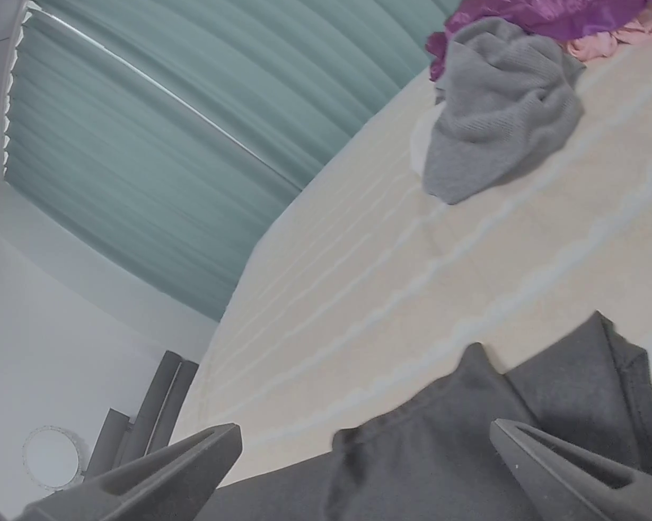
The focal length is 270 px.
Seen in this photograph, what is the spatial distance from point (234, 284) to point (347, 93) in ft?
5.391

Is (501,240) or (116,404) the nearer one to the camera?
(501,240)

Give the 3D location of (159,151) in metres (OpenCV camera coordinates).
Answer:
(-1.048, -0.694, 1.565)

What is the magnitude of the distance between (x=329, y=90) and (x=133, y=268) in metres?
2.143

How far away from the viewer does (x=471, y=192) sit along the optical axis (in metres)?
0.239

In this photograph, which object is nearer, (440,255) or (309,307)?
(440,255)

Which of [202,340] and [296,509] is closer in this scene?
[296,509]

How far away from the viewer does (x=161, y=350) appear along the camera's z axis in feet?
6.946

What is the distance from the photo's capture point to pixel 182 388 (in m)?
1.980

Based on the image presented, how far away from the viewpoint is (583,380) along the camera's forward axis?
81 millimetres

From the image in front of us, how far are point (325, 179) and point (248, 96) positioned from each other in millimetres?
775

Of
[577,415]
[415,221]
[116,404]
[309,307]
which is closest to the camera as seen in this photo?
[577,415]

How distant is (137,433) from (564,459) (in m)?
2.438

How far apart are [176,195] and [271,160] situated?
2.425 feet

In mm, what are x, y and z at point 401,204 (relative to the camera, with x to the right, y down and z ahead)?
(99, -77, 357)

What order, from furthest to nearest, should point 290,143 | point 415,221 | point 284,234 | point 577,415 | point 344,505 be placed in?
point 290,143, point 284,234, point 415,221, point 344,505, point 577,415

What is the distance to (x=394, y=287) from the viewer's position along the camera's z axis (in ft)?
0.863

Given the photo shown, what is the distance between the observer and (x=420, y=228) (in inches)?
11.23

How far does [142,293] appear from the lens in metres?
2.217

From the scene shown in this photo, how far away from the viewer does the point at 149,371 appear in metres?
1.965

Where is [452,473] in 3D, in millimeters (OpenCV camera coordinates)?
(64, 110, 107)

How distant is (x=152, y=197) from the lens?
70.10 inches

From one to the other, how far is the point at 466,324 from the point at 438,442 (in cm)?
8.2
